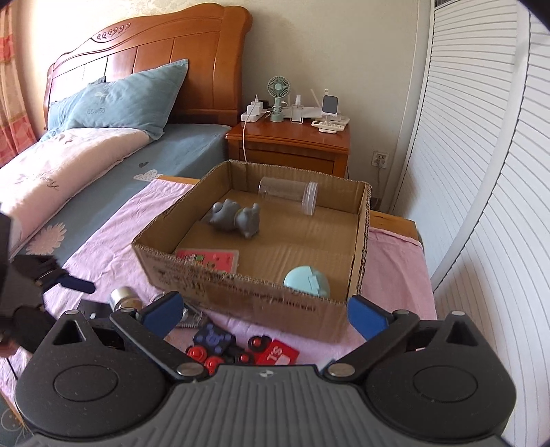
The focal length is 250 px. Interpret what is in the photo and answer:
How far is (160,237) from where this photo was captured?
0.312 meters

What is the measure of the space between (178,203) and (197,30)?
1.098 meters

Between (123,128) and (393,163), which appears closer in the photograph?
(123,128)

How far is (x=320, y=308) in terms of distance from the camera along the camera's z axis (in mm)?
218

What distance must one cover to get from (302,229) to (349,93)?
100.0 centimetres

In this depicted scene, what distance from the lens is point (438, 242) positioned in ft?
2.255

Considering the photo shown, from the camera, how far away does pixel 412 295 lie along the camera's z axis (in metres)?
0.297

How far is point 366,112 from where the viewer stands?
108.2 cm

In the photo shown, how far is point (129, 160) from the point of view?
2.690ft

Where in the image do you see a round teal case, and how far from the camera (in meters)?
[307,281], 0.281 meters

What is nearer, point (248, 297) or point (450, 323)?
point (450, 323)

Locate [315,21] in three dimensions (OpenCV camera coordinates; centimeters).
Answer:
(22.4, -98.6, 85.1)

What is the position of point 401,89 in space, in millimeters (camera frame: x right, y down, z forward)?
(645, -698, 949)

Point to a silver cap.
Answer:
[124, 294]

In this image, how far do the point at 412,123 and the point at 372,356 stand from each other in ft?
4.294

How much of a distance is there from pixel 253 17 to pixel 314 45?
1.085 feet

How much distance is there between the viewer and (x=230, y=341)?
236mm

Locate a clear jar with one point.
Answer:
(289,193)

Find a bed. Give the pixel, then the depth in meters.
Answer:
[103,162], 0.726 meters

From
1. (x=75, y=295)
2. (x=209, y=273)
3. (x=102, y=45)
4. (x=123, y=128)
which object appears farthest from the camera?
(x=102, y=45)

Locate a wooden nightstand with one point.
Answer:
(292,141)

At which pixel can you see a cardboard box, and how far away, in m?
[193,272], 0.249 m

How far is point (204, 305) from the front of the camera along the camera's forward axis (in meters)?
0.289
